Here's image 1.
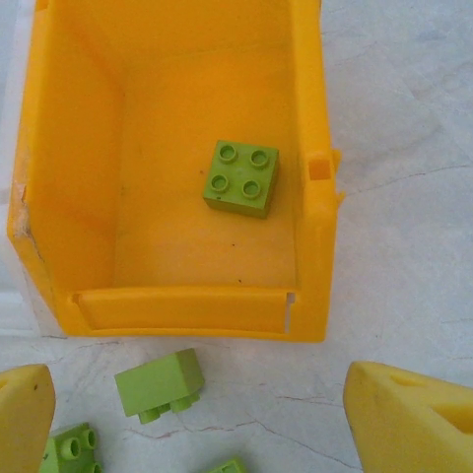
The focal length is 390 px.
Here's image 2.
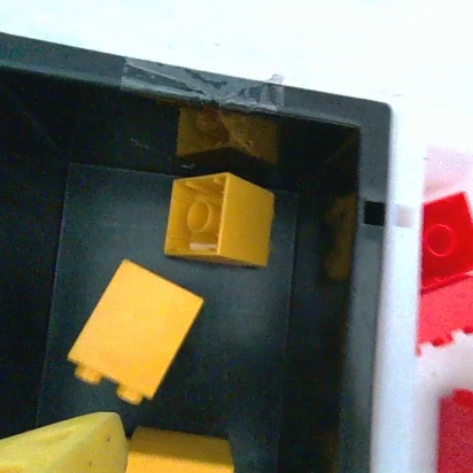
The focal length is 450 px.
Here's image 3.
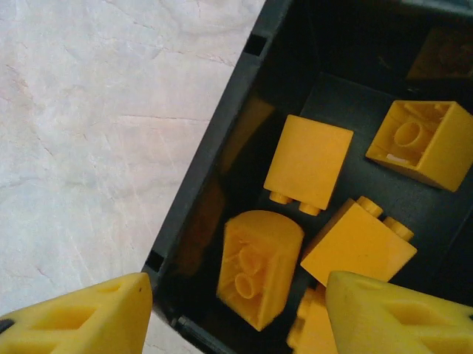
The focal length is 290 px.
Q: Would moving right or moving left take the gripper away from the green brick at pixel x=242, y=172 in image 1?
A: left
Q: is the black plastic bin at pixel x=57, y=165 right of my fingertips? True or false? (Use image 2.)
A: false
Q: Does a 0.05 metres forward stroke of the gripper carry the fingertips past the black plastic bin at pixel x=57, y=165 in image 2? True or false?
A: false
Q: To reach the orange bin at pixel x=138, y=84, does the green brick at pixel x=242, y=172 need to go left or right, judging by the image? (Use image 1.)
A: left
